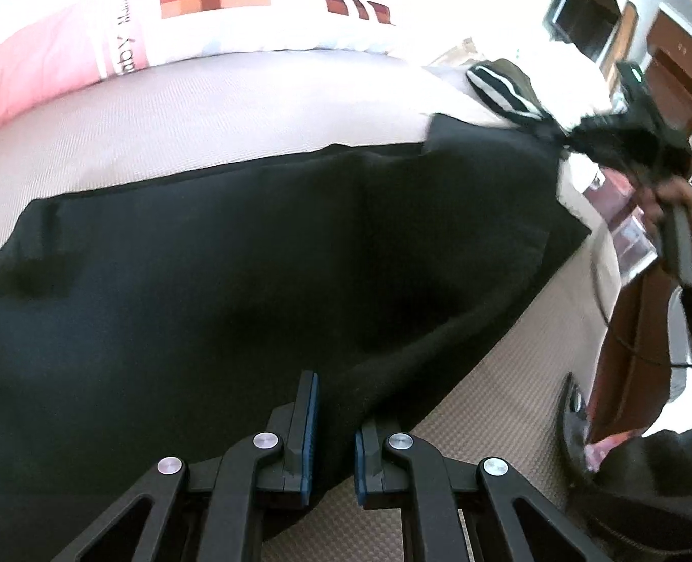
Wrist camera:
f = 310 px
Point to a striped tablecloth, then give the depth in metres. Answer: Not in view.
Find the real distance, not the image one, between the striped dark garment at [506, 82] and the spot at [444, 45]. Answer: Approx. 0.231 metres.
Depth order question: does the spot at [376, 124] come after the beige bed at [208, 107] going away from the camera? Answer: Yes.
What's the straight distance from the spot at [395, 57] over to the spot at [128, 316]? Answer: Approx. 0.741 metres.
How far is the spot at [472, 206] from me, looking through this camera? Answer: Approx. 0.189 metres.
